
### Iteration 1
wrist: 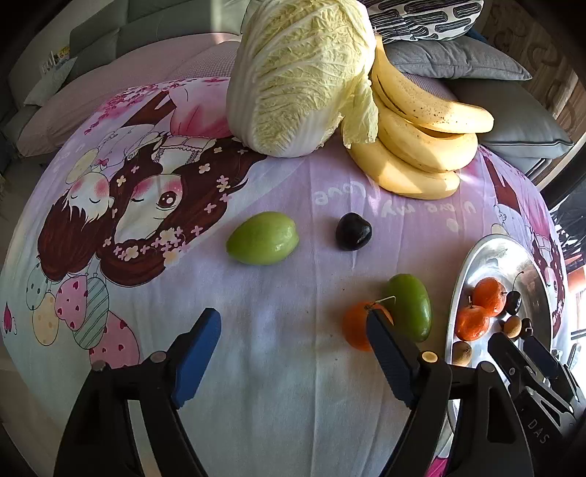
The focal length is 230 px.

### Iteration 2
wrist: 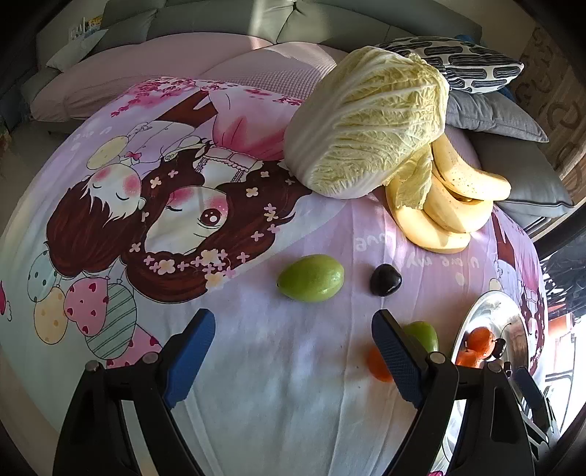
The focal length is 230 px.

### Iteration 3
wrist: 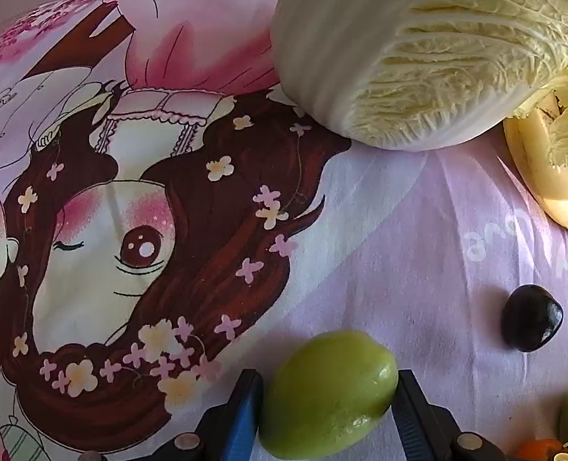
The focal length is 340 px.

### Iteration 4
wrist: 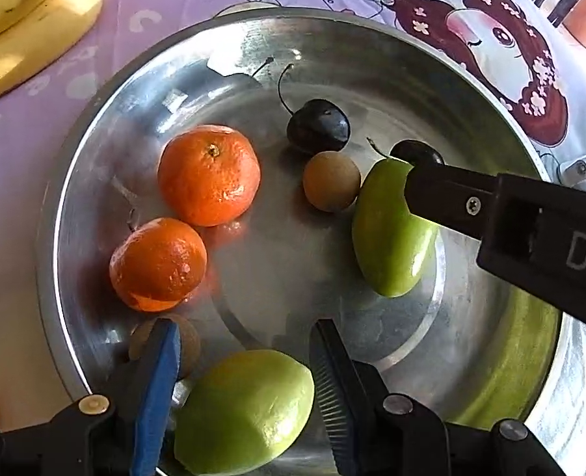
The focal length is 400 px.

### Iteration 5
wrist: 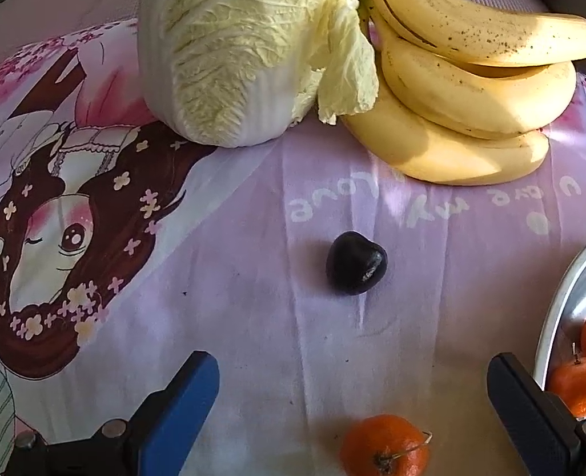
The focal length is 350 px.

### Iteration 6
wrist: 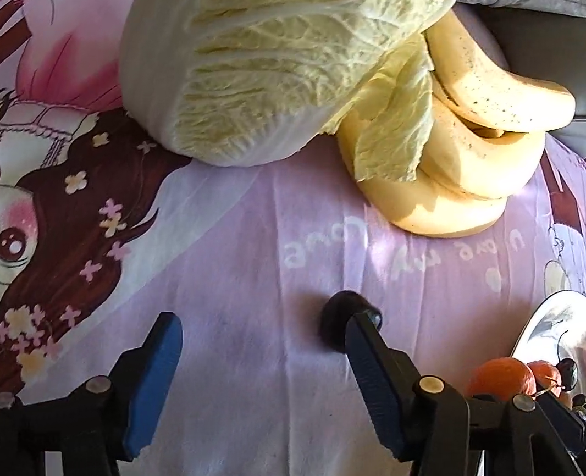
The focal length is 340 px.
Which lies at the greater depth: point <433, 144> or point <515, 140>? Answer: It would be point <515, 140>.
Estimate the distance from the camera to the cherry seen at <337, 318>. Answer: Roughly 6.0 inches from the viewpoint.
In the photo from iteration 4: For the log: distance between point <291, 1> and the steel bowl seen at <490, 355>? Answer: approx 9.1 inches
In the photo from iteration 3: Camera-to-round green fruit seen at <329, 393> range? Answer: 3.7 inches from the camera.
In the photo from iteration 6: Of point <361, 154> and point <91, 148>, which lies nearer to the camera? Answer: Should be point <361, 154>.
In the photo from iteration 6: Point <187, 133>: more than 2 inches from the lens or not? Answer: Yes
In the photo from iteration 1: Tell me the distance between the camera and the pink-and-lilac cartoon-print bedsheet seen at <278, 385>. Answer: Roughly 5.6 inches from the viewpoint.
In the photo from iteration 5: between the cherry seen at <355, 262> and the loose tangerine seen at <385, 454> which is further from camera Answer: That's the cherry.
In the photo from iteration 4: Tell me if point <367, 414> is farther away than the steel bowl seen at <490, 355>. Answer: No
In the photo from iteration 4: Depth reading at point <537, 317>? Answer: It's roughly 6.5 inches from the lens.
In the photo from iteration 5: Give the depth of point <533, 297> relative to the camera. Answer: Roughly 6.5 inches from the viewpoint.
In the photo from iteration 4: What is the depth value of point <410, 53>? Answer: Point <410, 53> sits about 7.5 inches away.
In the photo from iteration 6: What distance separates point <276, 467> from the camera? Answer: About 5.2 inches from the camera.
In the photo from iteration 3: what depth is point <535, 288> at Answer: Point <535, 288> sits about 4.5 inches away.
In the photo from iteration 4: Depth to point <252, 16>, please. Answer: I'd estimate 6.8 inches.
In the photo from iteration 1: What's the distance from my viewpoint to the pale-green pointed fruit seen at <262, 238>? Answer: Roughly 6.2 inches.
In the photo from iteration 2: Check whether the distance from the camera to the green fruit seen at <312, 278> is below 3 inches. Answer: No
